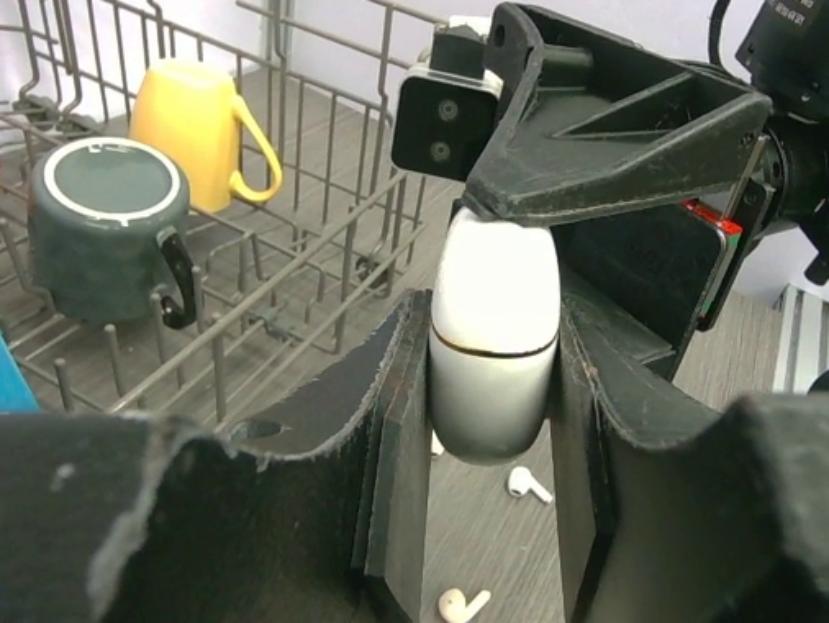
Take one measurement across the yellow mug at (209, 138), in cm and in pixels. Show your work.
Real span ~ 12.9 cm
Endpoints: (148, 71), (265, 201)
Apparent span = sqrt((265 - 148)**2 + (201 - 71)**2) = 175 px
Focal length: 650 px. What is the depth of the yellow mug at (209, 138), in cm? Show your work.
Distance = focal length * real span / apparent span = 650 * 12.9 / 175 = 47.9 cm
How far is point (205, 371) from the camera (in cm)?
41.5
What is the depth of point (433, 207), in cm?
68.0
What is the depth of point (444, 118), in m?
0.259
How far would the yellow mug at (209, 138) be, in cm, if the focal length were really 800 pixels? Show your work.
Distance = focal length * real span / apparent span = 800 * 12.9 / 175 = 59.0 cm
